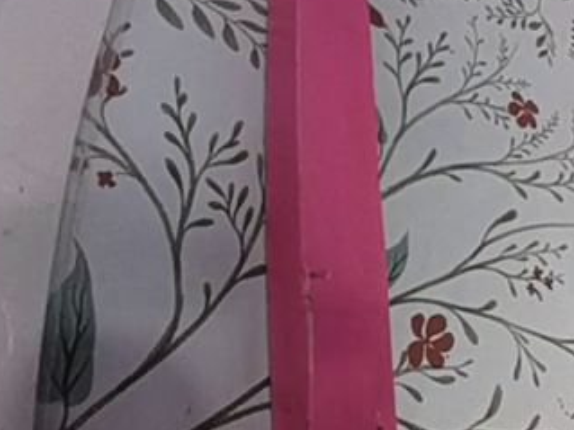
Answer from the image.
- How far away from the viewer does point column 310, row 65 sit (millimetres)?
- Around 138 mm.
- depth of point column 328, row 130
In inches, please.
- I'd say 5.3 in.
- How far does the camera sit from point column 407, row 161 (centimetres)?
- It's about 16.7 cm away.
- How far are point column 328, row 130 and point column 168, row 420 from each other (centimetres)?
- Looks like 7.2 cm.
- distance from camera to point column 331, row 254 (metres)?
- The camera is 0.128 m from point column 331, row 254.
